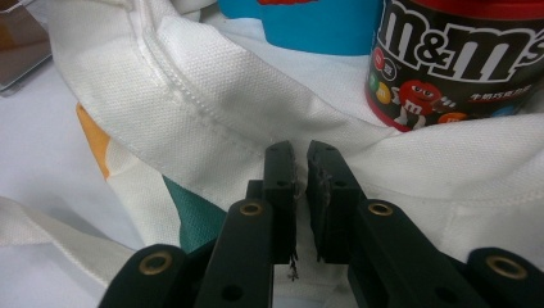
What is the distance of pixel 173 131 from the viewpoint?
0.083m

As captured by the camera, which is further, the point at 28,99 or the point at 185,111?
the point at 28,99

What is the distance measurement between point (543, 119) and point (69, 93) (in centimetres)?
23.6

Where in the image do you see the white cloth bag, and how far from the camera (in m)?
(244, 90), 0.083 m

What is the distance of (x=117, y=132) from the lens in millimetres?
82

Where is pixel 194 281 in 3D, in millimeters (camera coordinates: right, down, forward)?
(-17, 28, 60)

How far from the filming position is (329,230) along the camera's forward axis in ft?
0.239

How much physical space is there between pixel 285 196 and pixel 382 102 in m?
0.077

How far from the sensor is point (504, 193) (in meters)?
0.082

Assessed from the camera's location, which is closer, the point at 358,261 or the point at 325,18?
the point at 358,261

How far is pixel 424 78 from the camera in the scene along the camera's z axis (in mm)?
99

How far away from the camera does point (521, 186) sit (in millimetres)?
80

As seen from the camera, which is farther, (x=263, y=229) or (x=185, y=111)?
(x=185, y=111)

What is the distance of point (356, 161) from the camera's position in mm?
103

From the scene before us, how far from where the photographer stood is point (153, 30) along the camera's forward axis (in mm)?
84

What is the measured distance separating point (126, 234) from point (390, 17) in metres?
0.135

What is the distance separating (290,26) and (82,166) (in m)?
0.136

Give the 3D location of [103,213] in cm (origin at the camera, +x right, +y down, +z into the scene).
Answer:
(-7.7, 2.8, 12.7)
